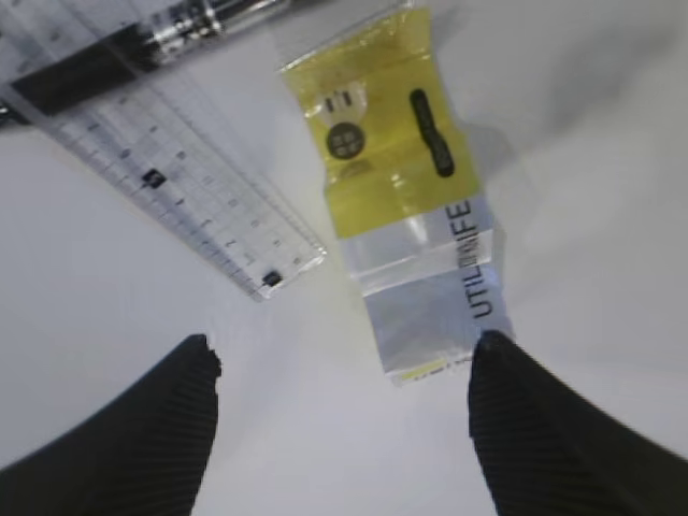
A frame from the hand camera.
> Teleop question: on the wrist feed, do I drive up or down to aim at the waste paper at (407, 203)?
Up.
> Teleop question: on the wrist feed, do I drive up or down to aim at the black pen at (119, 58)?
Up.
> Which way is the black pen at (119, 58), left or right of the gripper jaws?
Left.
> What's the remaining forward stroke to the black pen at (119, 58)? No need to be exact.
Approximately 4 cm.
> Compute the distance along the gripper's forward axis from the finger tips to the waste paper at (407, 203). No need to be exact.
Approximately 3 cm.
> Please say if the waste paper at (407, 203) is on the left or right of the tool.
Right.
